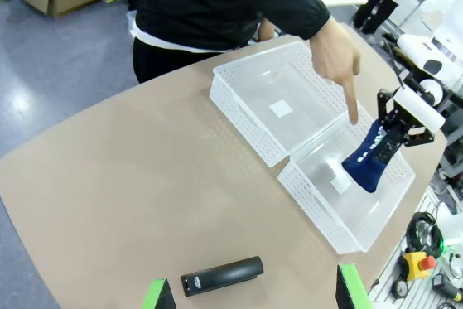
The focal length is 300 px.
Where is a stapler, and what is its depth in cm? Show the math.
Location: (221, 275)
Edges: (183, 286), (263, 265)
Span in pixels = √((263 - 183)² + (286 - 265)²) = 83 px
True span ≈ 12.0 cm
Distance from the camera = focal length × true span / span in pixels = 300 × 12.0 / 83 = 43.4 cm
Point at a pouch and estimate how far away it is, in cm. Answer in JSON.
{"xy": [370, 156], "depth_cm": 44.8}
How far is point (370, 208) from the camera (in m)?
0.61
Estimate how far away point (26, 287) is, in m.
1.07
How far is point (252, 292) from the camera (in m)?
0.46
